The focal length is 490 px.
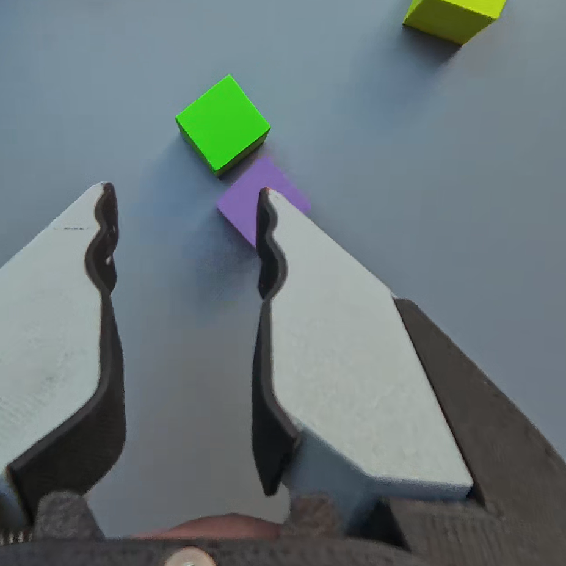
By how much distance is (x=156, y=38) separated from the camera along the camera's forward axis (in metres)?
0.187

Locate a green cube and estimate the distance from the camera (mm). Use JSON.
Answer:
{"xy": [223, 124], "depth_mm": 173}

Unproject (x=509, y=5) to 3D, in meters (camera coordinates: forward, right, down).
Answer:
(0.202, 0.084, -0.109)

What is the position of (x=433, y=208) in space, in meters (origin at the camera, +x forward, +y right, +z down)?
(0.209, 0.056, -0.031)

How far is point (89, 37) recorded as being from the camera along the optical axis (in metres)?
0.184

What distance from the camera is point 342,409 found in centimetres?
7.7

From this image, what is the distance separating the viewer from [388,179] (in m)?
0.206

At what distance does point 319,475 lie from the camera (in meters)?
0.072

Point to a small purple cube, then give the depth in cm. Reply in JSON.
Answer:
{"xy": [239, 201], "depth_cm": 18.2}

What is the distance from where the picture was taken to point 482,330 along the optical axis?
0.218 m

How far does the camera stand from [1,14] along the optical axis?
0.178 metres

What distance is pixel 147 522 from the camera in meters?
0.214
